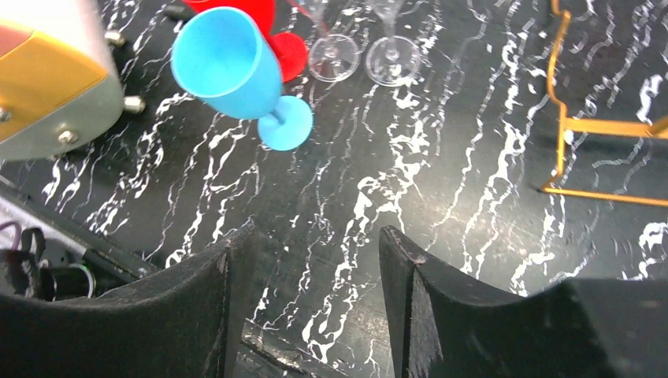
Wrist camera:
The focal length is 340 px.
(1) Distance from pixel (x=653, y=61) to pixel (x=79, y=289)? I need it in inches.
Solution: 28.4 inches.
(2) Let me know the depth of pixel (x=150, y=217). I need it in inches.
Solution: 18.4 inches.
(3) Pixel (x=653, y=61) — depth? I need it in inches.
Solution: 14.2 inches.
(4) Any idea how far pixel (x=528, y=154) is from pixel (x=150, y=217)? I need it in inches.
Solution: 19.0 inches.
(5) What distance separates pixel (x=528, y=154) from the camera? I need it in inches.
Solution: 14.6 inches.
